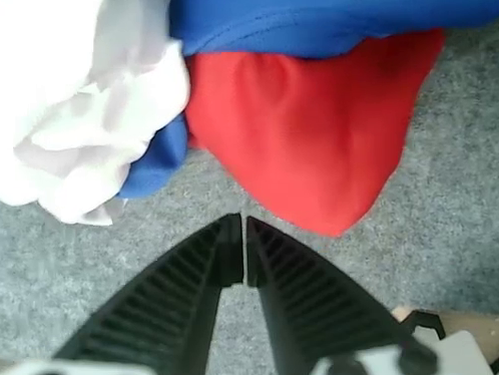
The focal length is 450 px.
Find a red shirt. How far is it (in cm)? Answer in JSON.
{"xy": [301, 128], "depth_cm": 16.0}
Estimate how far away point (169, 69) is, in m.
0.161
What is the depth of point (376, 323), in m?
0.089
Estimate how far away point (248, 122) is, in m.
0.166
